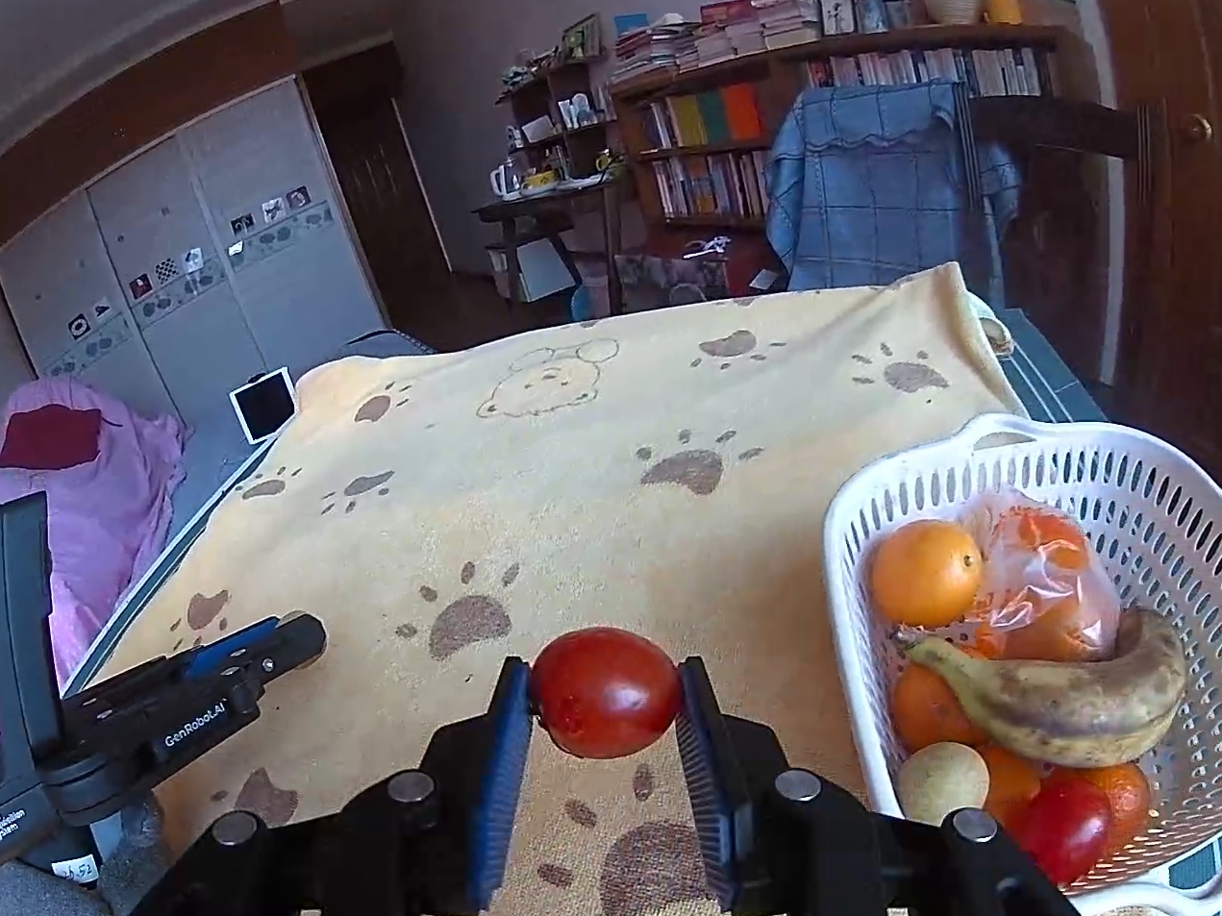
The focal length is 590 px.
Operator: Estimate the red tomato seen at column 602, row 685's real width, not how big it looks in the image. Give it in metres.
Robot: 0.028
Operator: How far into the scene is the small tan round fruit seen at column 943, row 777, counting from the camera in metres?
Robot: 0.121
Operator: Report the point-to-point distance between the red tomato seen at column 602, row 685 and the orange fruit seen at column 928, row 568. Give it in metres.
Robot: 0.120
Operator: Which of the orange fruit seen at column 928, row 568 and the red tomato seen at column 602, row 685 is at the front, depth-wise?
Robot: red tomato
